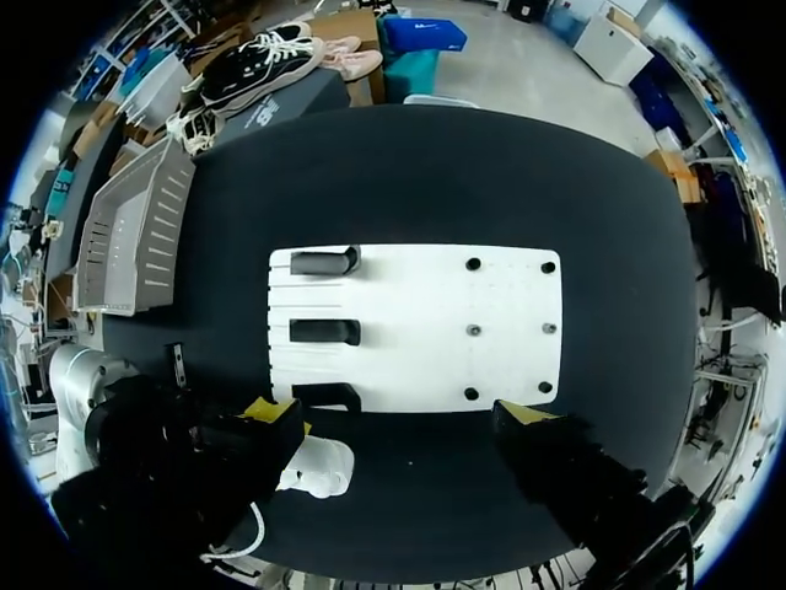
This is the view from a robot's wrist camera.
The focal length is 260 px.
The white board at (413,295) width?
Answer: About 15.7 cm.
